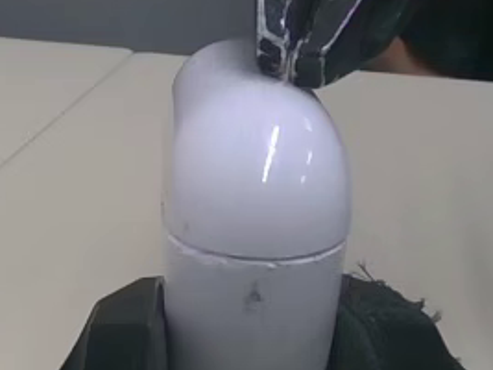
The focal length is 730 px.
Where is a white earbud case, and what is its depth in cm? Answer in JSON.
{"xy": [255, 265], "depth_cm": 7.2}
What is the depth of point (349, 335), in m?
0.075
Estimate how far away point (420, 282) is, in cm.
31.5
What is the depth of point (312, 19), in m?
0.078
